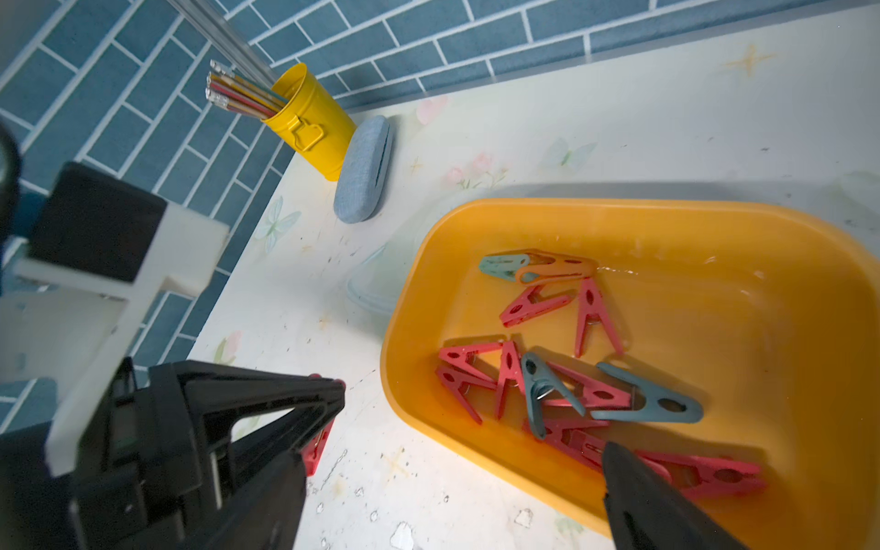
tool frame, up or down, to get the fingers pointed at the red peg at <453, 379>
down
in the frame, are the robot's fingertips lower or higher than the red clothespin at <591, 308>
lower
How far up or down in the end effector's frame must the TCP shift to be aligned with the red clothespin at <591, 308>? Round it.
3 cm down
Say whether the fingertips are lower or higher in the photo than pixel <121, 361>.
lower
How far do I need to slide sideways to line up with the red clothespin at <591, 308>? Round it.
11 cm to the right
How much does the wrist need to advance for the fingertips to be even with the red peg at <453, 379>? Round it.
about 14 cm
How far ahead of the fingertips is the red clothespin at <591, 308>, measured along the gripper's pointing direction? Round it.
about 14 cm
